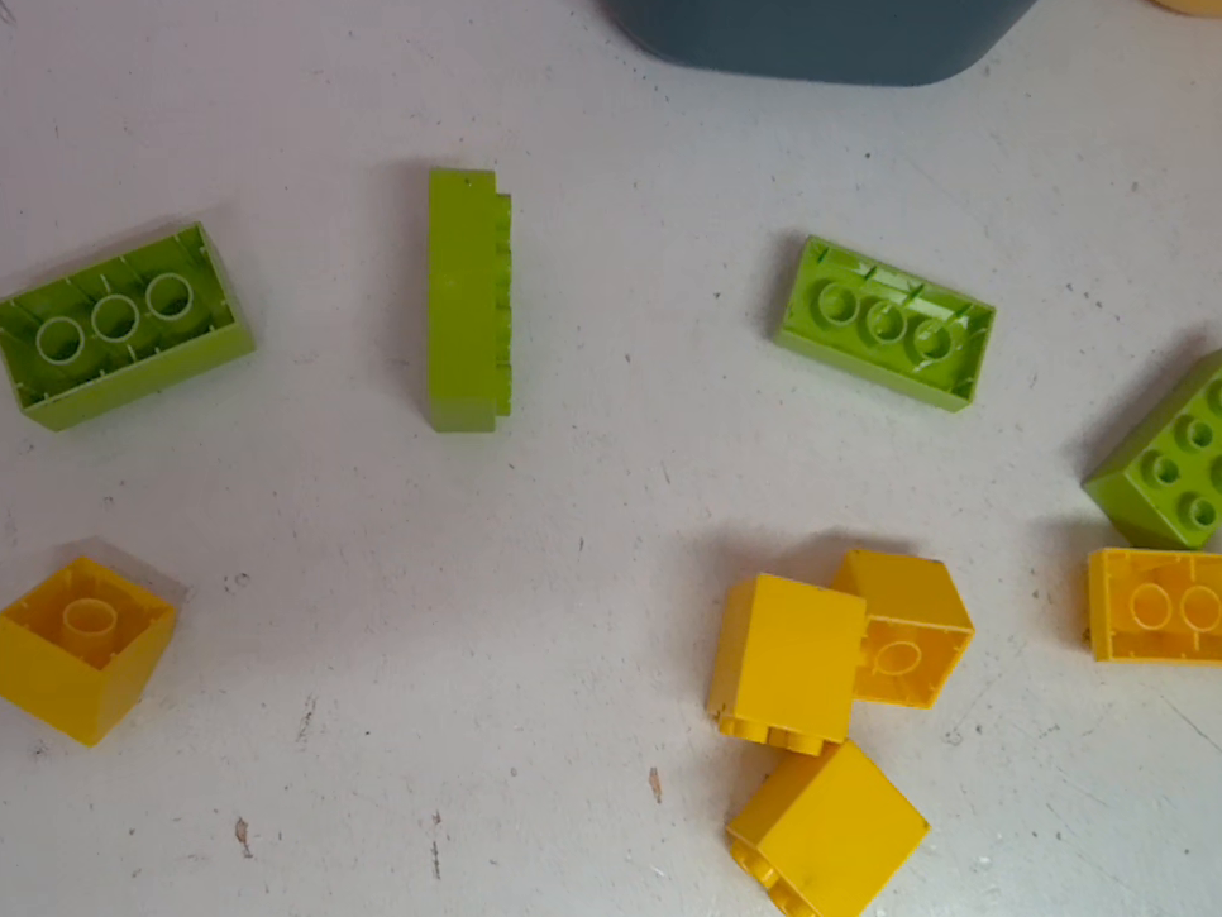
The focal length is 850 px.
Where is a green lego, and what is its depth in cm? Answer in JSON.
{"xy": [125, 326], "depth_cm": 25.4}
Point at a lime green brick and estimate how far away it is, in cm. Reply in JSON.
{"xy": [471, 206], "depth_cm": 24.1}
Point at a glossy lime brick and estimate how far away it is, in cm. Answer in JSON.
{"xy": [1179, 474], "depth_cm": 25.7}
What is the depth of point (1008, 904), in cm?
26.2
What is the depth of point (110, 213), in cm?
26.6
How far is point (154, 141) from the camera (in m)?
0.269
